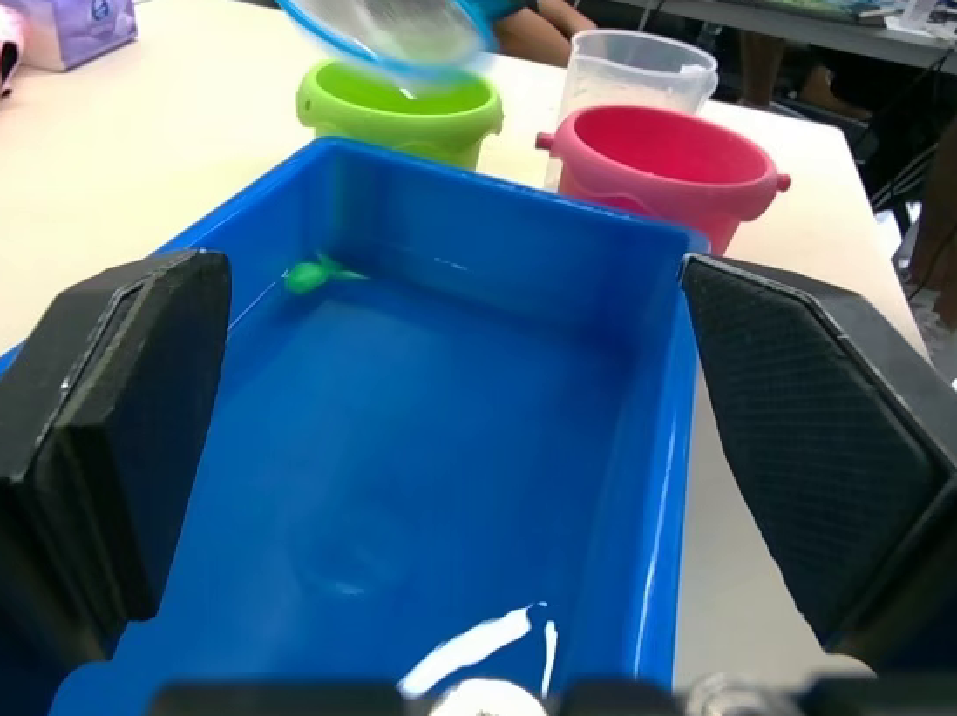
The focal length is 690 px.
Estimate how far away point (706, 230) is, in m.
0.319
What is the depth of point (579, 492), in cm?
25.9
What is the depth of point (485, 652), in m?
0.207
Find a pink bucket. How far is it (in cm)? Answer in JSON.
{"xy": [626, 145], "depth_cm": 39.7}
